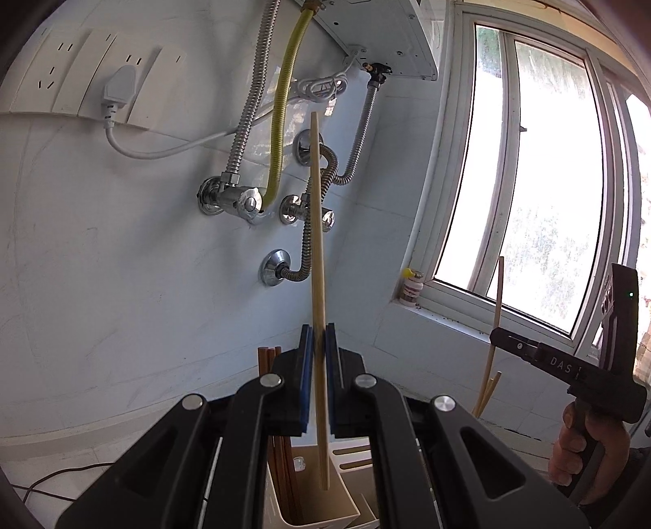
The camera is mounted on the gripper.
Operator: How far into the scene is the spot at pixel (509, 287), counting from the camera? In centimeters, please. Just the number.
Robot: 50.1
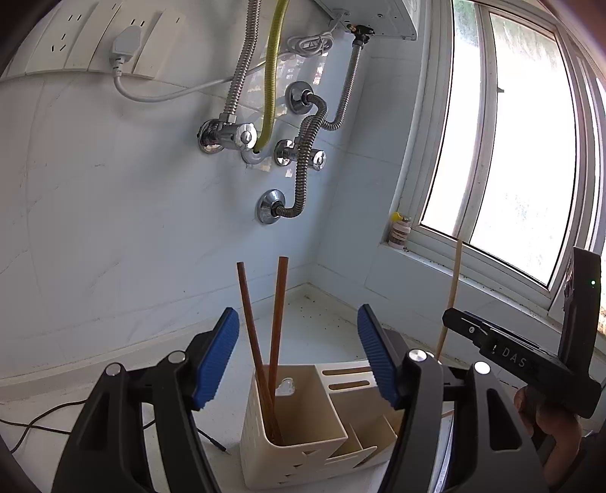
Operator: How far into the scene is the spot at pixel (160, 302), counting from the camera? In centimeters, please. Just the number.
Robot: 30.0
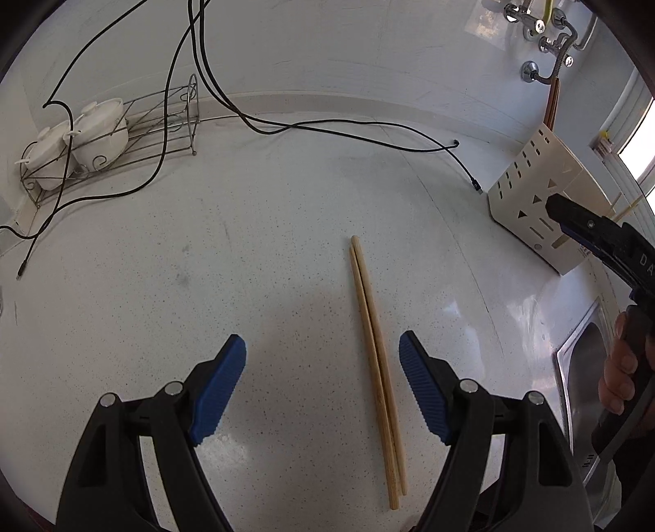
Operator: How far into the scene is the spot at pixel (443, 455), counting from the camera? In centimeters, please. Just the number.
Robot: 16.3
